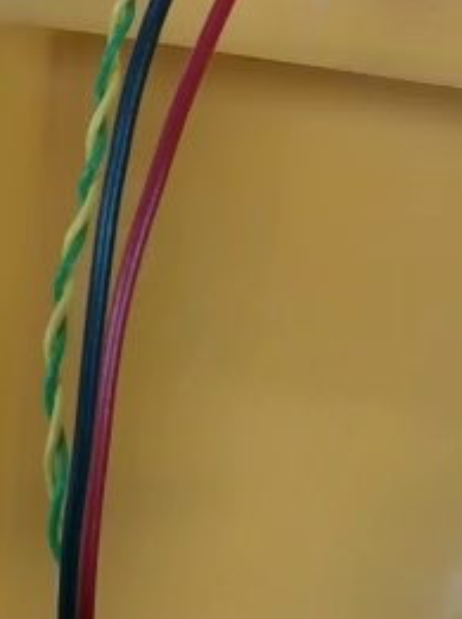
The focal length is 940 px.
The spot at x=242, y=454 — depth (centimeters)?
23.3 cm
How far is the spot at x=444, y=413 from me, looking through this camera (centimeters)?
22.7 cm
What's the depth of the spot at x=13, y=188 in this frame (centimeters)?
19.9 cm
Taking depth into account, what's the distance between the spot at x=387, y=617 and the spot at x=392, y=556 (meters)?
0.019 m
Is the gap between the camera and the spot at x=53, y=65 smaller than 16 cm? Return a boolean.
false
